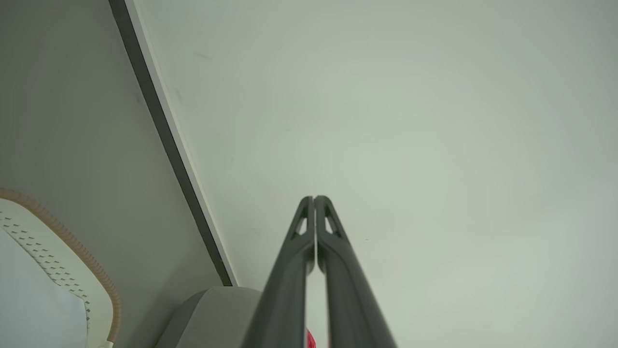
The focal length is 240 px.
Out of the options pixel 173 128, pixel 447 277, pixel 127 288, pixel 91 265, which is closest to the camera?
pixel 91 265

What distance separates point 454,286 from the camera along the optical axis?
2.951 ft

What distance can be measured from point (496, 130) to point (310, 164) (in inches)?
19.63

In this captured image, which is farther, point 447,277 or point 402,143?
point 447,277

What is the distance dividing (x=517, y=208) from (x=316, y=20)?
2.580 feet

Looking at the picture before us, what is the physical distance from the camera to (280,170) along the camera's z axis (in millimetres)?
709

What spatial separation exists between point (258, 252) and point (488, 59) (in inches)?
35.06

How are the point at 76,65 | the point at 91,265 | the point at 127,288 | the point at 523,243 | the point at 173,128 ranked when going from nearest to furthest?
the point at 91,265 < the point at 76,65 < the point at 127,288 < the point at 173,128 < the point at 523,243

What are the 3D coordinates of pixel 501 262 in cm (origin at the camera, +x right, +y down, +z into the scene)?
(69.0, 28.0, 81.9)

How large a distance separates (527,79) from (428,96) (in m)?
0.230

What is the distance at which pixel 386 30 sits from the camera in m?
0.515

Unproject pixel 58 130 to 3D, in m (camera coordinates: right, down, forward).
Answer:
(-0.472, -0.101, 0.416)

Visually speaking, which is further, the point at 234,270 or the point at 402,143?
the point at 234,270

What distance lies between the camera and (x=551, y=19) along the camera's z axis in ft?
1.535

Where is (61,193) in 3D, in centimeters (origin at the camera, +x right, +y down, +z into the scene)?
(-46.6, 1.6, 41.9)

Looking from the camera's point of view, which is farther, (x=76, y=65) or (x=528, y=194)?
(x=528, y=194)

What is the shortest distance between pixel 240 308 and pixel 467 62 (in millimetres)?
841

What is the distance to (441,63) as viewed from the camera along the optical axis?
0.538 meters

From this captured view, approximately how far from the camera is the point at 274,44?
0.543 metres

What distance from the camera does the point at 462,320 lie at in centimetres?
100.6

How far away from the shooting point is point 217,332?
0.579 metres

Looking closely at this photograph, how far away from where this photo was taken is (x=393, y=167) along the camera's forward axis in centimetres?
67.7

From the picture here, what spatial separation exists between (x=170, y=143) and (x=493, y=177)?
0.942m
